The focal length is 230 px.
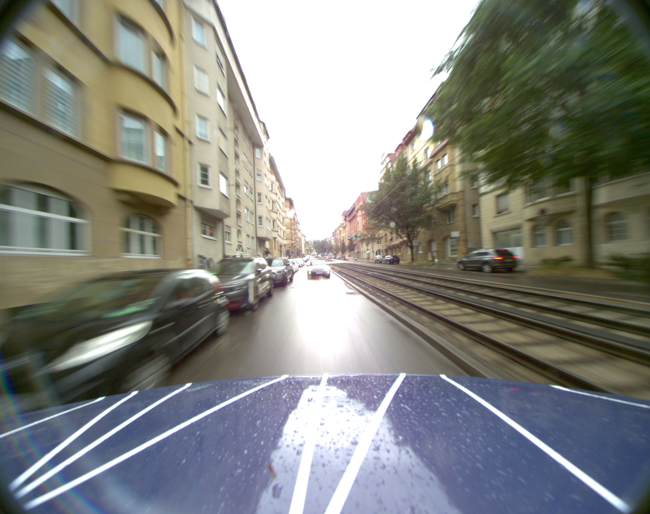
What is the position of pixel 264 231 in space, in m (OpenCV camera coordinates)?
(-7.30, -3.33, 26.84)

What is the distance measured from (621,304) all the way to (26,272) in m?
14.5

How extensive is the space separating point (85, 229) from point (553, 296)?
47.9ft

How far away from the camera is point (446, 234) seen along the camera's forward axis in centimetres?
2839

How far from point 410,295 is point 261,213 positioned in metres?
21.5

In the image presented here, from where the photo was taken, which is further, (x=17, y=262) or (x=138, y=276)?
(x=138, y=276)

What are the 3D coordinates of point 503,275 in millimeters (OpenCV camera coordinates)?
(11254, 1015, 14529)

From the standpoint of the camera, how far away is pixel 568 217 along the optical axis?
1482 centimetres

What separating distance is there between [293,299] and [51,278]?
261 inches

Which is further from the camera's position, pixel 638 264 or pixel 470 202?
pixel 470 202

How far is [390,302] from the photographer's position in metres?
7.95

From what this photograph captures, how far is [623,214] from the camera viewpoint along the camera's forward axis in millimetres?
12211

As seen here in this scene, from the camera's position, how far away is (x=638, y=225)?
1164 cm

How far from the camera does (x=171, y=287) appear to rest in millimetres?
3440

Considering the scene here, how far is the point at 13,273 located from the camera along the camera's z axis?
490cm

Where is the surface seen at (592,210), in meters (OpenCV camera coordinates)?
(12.42, -2.27, 10.63)

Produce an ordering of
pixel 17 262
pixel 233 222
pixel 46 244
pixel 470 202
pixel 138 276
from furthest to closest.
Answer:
pixel 470 202 > pixel 233 222 > pixel 138 276 > pixel 46 244 > pixel 17 262

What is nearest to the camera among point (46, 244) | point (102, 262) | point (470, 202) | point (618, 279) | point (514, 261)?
point (46, 244)

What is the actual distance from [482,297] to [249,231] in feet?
68.1

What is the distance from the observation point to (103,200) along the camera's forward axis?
279 inches

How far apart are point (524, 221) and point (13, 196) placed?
25919mm

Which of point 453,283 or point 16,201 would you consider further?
point 453,283

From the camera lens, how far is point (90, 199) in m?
6.70
